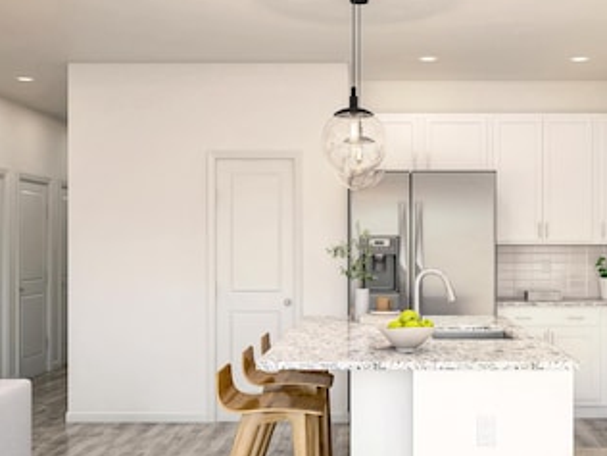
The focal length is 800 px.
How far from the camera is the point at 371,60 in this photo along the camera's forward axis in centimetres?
605

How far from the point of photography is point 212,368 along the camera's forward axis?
6.19 meters

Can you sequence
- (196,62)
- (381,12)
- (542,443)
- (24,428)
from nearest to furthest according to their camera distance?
(542,443)
(24,428)
(381,12)
(196,62)

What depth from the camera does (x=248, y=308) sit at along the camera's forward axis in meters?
6.21

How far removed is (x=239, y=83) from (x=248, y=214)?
100 cm

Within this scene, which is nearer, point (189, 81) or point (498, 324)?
point (498, 324)

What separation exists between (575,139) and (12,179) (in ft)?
17.4

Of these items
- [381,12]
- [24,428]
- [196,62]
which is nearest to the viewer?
[24,428]

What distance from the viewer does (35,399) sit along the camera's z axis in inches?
288

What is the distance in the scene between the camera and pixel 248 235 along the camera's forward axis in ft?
20.4

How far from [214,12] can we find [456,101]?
8.65 feet

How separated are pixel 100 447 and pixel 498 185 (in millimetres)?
3508

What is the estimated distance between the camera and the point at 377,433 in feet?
10.9

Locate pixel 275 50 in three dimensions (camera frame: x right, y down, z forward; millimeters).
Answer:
(-190, -1254, 5759)

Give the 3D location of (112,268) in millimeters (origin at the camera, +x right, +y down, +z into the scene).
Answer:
(-1444, 310, 6269)

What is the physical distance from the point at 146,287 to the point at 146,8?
2.25m

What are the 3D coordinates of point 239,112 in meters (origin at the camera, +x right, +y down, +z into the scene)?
(-0.48, -0.88, 6.20)

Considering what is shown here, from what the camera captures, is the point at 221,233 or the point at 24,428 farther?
the point at 221,233

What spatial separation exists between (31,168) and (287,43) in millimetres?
4041

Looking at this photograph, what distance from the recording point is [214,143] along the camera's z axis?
244 inches

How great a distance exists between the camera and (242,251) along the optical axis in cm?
622

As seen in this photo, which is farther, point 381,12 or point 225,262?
point 225,262

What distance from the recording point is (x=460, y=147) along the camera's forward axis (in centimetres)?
631
